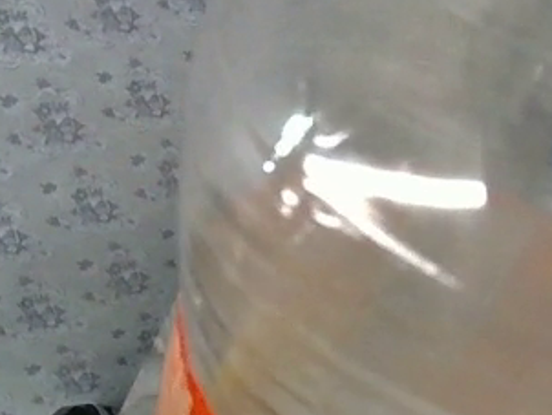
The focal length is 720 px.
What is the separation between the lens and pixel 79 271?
2.407 feet

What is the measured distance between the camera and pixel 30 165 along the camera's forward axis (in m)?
0.68

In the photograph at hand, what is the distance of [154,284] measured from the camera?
2.540ft

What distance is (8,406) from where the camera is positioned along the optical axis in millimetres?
736

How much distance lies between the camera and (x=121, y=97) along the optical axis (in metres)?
0.71

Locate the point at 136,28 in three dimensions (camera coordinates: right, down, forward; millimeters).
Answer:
(-130, -170, 695)

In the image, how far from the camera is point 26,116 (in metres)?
0.67

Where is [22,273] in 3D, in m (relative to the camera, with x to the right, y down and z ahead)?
(-0.236, 0.062, 0.708)

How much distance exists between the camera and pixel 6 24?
2.110 ft

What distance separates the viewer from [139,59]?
0.70m
